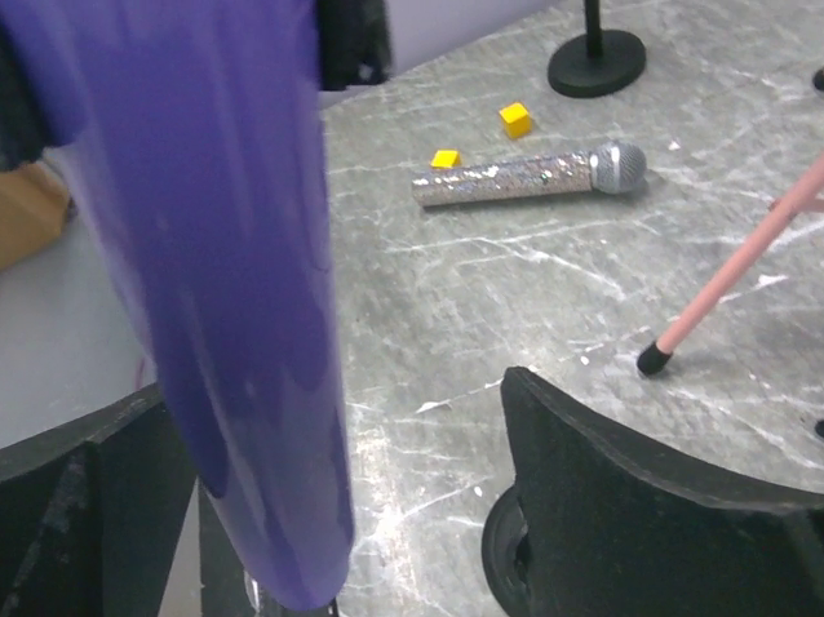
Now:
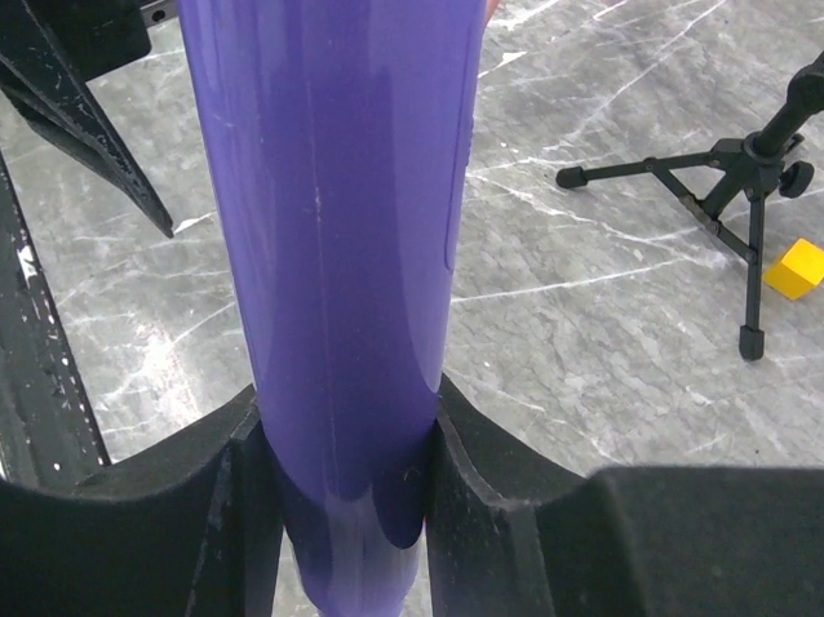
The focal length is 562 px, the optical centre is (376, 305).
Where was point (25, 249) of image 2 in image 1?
hidden
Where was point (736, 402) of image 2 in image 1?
out of view
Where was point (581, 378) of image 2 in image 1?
out of view
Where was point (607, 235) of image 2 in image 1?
out of view
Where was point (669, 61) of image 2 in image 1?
out of view
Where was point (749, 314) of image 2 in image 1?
out of view
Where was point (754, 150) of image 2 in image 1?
out of view
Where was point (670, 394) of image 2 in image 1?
out of view
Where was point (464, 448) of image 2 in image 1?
on the gripper
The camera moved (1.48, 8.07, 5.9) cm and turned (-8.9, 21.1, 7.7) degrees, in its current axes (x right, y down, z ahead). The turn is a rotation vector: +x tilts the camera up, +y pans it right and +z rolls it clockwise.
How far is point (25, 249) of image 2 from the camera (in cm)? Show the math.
Same point in image 1: hidden, so can't triangulate
Estimated depth ≈ 44.0 cm
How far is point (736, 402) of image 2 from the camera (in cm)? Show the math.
Same point in image 1: out of view, so can't triangulate
Estimated depth ≈ 35.5 cm
